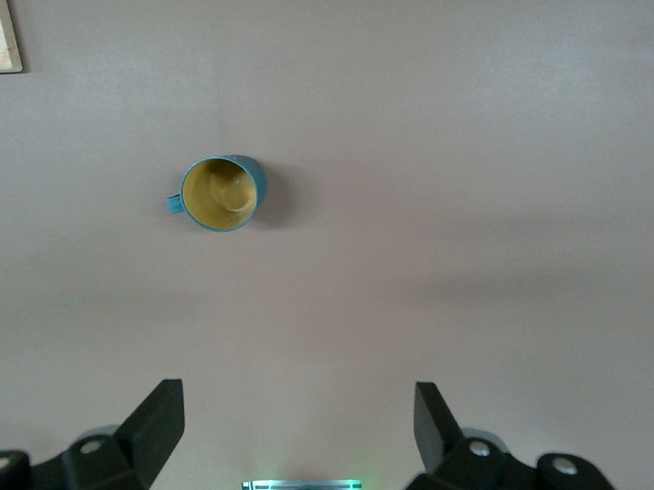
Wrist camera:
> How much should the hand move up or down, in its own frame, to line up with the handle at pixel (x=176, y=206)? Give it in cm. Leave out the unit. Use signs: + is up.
7.1
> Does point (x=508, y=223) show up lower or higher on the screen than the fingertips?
higher
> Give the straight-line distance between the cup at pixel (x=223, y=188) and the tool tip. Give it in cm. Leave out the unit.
39.5
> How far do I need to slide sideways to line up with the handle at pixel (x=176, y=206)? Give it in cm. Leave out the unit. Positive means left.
16.2
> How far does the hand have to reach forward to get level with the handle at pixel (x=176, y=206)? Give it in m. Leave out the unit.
0.301
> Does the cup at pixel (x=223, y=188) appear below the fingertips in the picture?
no
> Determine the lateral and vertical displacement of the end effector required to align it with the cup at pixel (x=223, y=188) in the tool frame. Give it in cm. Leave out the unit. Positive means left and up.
12.4, 9.4
